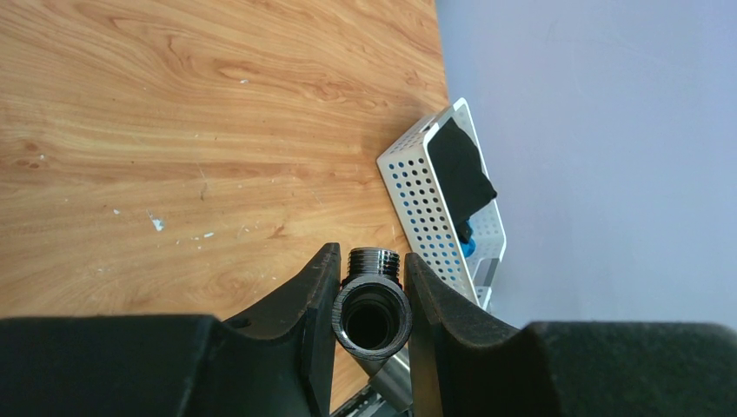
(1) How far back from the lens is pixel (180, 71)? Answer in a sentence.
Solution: Pixel (180, 71) has a depth from the camera of 30.4 cm.
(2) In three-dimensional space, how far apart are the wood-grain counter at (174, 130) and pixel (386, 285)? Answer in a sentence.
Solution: The estimated distance from pixel (386, 285) to the wood-grain counter at (174, 130) is 25.7 cm.
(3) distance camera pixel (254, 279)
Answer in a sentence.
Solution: Pixel (254, 279) sits 34.2 cm from the camera.
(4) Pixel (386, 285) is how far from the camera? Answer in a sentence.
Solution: Pixel (386, 285) is at a depth of 11.7 cm.
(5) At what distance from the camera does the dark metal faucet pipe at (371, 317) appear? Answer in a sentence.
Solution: Relative to the camera, the dark metal faucet pipe at (371, 317) sits at a depth of 12.0 cm.
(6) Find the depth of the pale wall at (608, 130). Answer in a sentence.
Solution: The pale wall at (608, 130) lies at roughly 70.0 cm from the camera.
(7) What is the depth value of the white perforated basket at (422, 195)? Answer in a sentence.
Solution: The camera is separated from the white perforated basket at (422, 195) by 51.5 cm.
